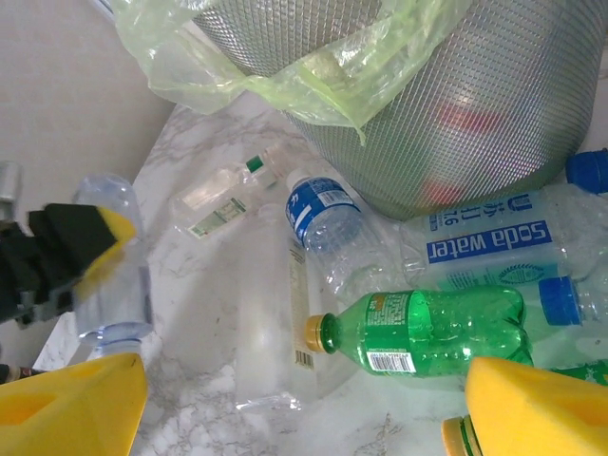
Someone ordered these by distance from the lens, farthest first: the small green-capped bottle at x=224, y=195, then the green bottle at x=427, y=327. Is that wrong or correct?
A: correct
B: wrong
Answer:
A
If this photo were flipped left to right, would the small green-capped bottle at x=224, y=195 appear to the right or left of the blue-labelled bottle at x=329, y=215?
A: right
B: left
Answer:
A
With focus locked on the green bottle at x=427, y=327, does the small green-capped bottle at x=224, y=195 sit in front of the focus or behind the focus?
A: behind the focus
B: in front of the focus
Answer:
A
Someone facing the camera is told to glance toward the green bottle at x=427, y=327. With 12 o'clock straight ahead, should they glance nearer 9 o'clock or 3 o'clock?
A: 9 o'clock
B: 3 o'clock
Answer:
A
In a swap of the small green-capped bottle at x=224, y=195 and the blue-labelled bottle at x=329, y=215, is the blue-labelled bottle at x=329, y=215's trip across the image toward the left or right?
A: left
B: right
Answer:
A
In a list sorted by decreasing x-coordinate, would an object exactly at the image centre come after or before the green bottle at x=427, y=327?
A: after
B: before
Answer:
A
